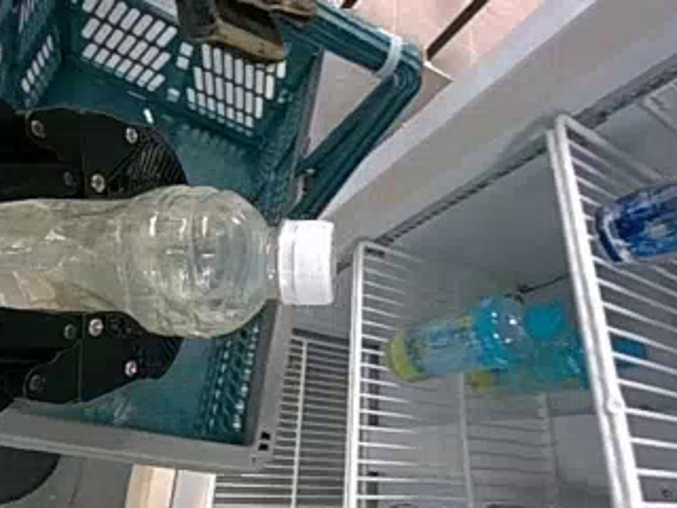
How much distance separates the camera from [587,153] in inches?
14.82

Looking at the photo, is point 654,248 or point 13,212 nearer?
point 13,212

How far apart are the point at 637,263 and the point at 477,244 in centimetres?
28.1

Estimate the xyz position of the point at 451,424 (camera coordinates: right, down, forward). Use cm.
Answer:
(15.8, 23.8, 64.2)

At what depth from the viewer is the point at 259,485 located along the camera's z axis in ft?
2.830

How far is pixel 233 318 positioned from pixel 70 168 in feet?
0.216

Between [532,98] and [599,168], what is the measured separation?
3.60 inches

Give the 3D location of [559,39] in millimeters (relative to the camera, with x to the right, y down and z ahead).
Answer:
(153, -149, 317)

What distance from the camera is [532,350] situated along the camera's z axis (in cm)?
43.1

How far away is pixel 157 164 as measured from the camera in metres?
0.163

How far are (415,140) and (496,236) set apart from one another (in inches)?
8.27

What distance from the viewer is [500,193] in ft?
1.594

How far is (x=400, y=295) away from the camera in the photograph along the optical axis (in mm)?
636

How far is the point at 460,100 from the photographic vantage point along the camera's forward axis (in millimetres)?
386

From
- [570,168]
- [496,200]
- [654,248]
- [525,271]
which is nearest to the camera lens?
[654,248]

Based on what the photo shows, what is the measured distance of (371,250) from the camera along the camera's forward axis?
60.9cm

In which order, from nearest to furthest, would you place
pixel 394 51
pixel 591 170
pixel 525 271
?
pixel 394 51 < pixel 591 170 < pixel 525 271

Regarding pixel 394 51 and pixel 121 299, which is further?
pixel 394 51

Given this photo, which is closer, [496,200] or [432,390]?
[496,200]

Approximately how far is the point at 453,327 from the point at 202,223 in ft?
1.210

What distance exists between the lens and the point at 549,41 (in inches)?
12.53

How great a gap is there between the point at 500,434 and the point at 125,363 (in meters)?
0.629

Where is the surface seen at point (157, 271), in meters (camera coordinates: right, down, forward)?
(-0.055, 0.005, 0.139)
